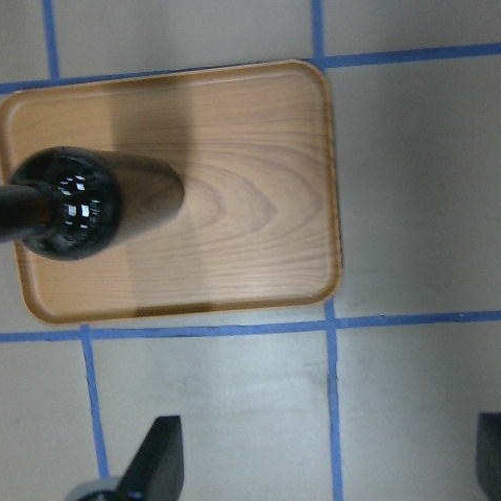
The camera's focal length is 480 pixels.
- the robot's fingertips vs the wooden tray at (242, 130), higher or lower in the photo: lower
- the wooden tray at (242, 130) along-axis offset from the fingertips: 29.5 cm
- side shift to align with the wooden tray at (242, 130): left by 5.5 cm
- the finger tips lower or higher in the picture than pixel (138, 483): higher
